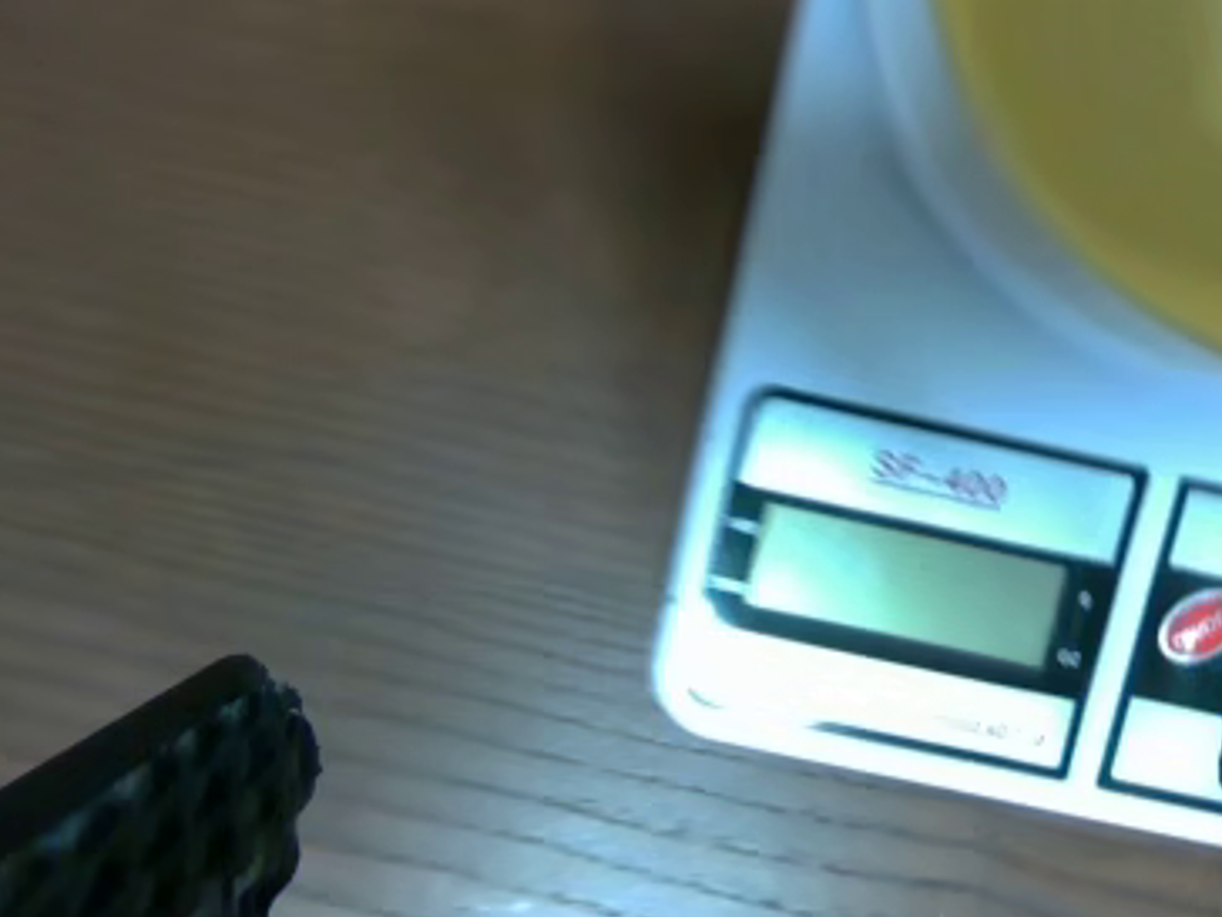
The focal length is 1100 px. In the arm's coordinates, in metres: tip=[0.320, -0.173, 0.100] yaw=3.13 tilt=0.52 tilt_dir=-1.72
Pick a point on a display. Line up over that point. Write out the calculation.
Display: pixel (861, 576)
Where the gripper would land: (723, 565)
Gap right in the picture ~ 0.023 m
Gap up in the picture ~ -0.002 m
Picture right, in the arm's axes = (cos(yaw), sin(yaw)) = (cos(3.13), sin(3.13)) = (-1.000, 0.012)
Picture up, in the arm's axes = (-sin(yaw), cos(yaw)) = (-0.012, -1.000)
Move = gap right * picture right + gap up * picture up = 0.023 * (-1.000, 0.012) + (-0.002) * (-0.012, -1.000) = (-0.023, 0.002) m
Goal = tip + move = (0.320, -0.173) + (-0.023, 0.002) = (0.297, -0.171) m
Distance to move = sqrt((-0.023)**2 + 0.002**2) = 0.023 m
Lined up to begin with (within 0.02 m)? 0.023 >= 0.02, so no
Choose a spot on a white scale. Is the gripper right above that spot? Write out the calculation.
White scale: pixel (1015, 502)
Where the gripper would land: (723, 565)
Gap right in the picture ~ 0.048 m
Gap up in the picture ~ 0.012 m
Picture right, in the arm's axes = (cos(yaw), sin(yaw)) = (cos(3.13), sin(3.13)) = (-1.000, 0.012)
Picture up, in the arm's axes = (-sin(yaw), cos(yaw)) = (-0.012, -1.000)
Move = gap right * picture right + gap up * picture up = 0.048 * (-1.000, 0.012) + 0.012 * (-0.012, -1.000) = (-0.048, -0.011) m
Goal = tip + move = (0.320, -0.173) + (-0.048, -0.011) = (0.272, -0.184) m
Distance to move = sqrt((-0.048)**2 + (-0.011)**2) = 0.049 m
Lined up (within 0.02 m)? 0.049 >= 0.02, so no
